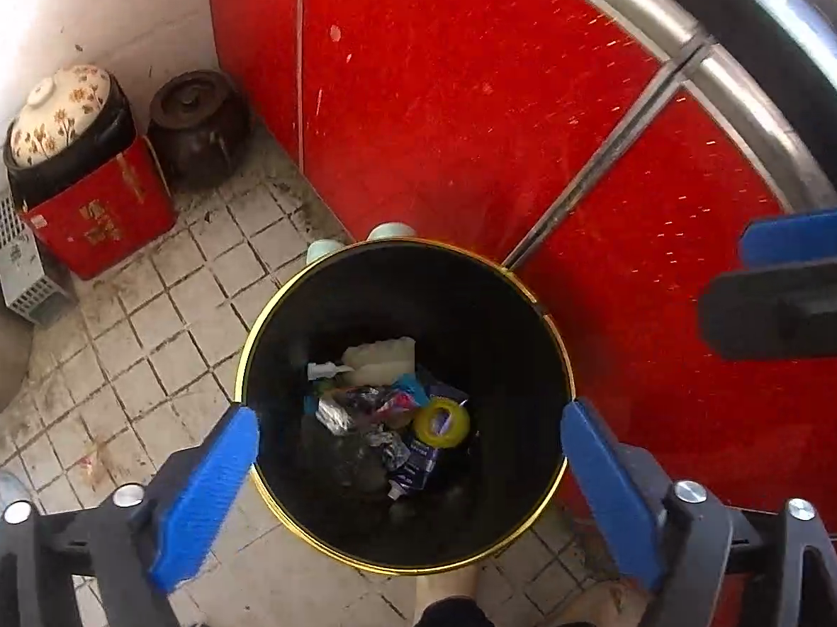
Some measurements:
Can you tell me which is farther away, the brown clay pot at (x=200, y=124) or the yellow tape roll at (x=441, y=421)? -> brown clay pot
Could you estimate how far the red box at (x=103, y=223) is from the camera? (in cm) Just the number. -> 64.6
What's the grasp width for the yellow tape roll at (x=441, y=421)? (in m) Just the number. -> 0.063
